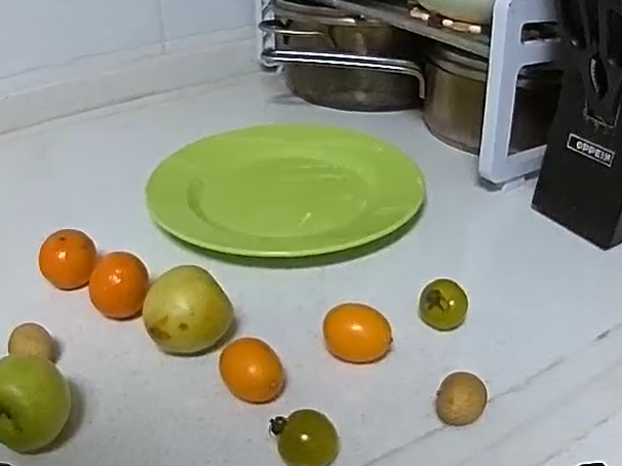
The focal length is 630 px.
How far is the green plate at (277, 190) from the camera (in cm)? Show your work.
Physical size ≈ 22.0 cm
Edge pixels: (146, 191), (424, 191)
Size in pixels = 424 − 146 = 278 px
Depth = focal length × physical size ÷ size in pixels = 630 × 22.0 ÷ 278 = 49.9 cm
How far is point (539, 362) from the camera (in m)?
0.351
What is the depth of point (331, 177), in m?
0.534
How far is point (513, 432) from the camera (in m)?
0.309
